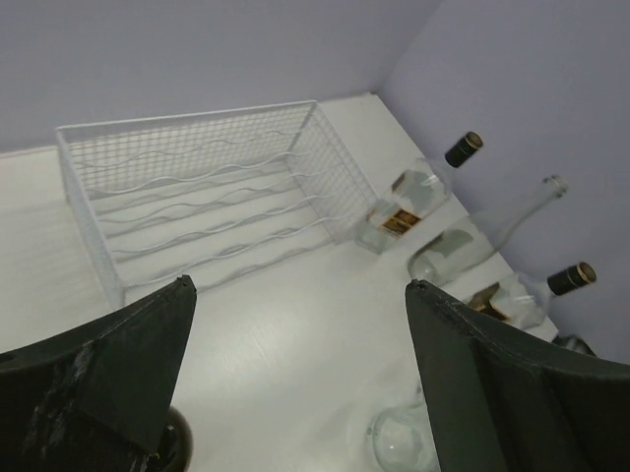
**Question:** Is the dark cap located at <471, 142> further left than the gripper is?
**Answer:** Nope.

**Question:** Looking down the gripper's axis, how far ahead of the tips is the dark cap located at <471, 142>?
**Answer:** 35.0 cm.

